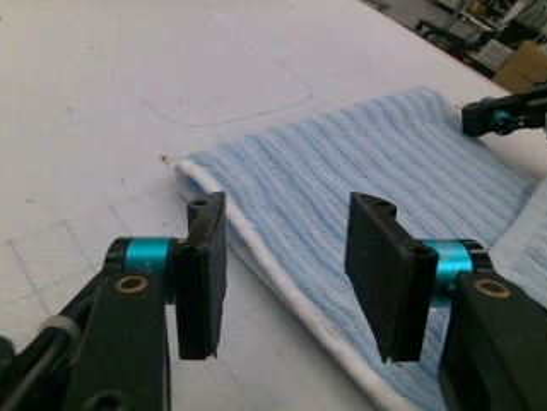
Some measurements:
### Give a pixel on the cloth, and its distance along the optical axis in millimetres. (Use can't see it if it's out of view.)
417,139, 297 mm

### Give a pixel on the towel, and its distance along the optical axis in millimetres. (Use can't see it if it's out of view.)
366,161, 250 mm

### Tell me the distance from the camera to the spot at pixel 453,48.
3279 mm

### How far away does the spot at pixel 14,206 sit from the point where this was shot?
140 mm

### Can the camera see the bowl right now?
no

